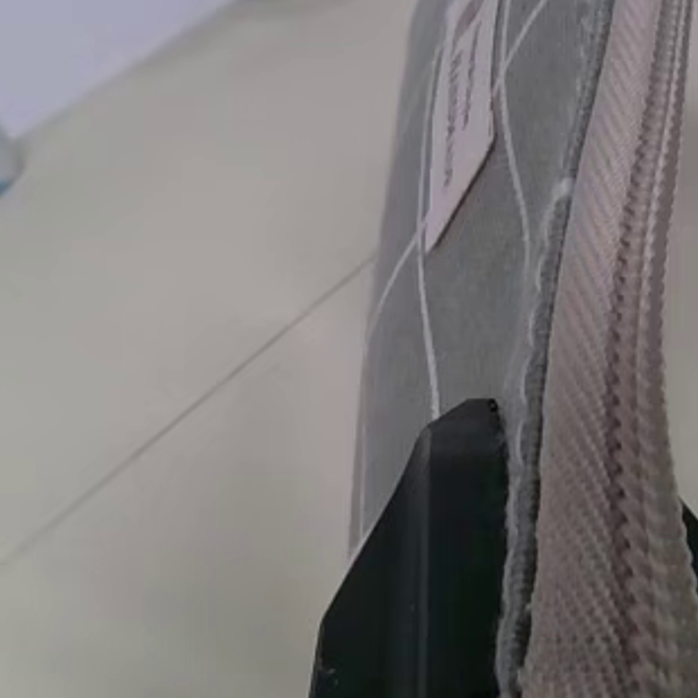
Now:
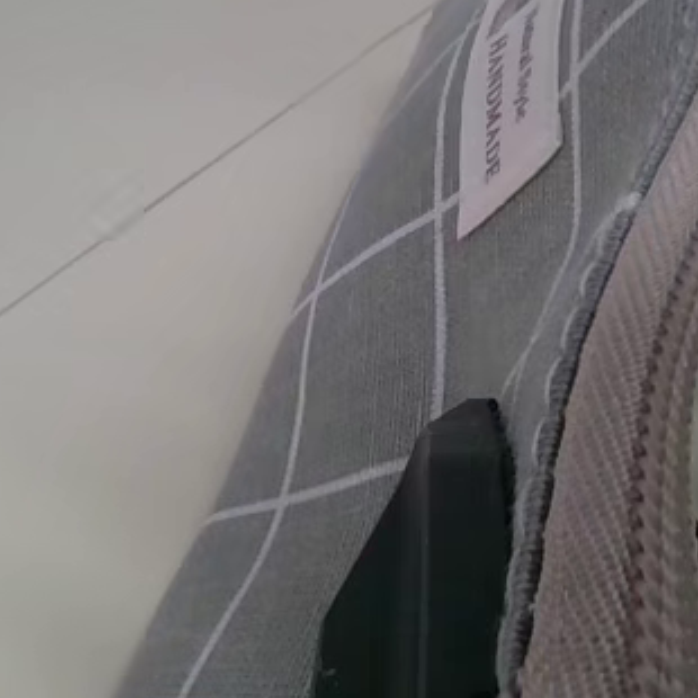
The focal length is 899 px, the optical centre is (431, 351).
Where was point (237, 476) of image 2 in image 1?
hidden
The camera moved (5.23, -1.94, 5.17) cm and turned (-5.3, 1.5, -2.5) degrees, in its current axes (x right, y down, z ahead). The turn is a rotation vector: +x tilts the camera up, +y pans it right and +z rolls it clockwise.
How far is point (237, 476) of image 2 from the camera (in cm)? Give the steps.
In image 1: hidden, so can't triangulate
Estimated depth ≈ 16.0 cm
